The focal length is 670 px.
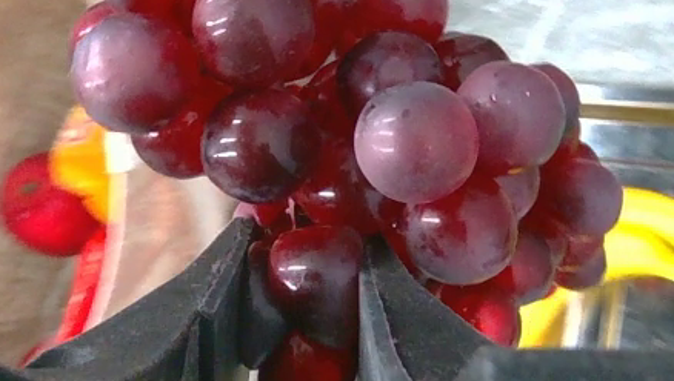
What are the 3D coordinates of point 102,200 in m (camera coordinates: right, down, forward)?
(-0.151, 0.006, 0.429)

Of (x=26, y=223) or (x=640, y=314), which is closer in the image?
(x=640, y=314)

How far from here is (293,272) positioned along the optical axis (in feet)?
0.385

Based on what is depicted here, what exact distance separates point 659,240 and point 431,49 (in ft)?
0.812

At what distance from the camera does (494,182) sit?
12.5cm

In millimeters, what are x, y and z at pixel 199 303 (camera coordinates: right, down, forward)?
(-19, 15, 93)

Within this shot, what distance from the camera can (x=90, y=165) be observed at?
1.400 feet

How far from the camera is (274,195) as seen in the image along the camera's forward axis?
0.126 m

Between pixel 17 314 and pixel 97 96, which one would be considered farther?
pixel 17 314

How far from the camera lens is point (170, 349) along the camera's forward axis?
7.5cm

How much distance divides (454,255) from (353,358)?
0.026 meters

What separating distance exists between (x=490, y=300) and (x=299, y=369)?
0.042m

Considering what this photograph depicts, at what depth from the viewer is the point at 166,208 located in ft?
0.966

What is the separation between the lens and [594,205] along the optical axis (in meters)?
0.146

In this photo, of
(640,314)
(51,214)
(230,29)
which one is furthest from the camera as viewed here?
(51,214)

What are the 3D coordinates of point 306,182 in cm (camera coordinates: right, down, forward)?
(-0.6, -0.2, 12.8)

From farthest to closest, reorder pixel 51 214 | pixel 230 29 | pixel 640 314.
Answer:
1. pixel 51 214
2. pixel 640 314
3. pixel 230 29

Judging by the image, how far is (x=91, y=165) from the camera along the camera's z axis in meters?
0.427

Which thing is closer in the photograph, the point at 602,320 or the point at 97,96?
the point at 97,96

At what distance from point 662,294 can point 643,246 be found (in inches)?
2.46

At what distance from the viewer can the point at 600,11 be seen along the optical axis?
1.336 ft

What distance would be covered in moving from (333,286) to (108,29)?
0.059 metres
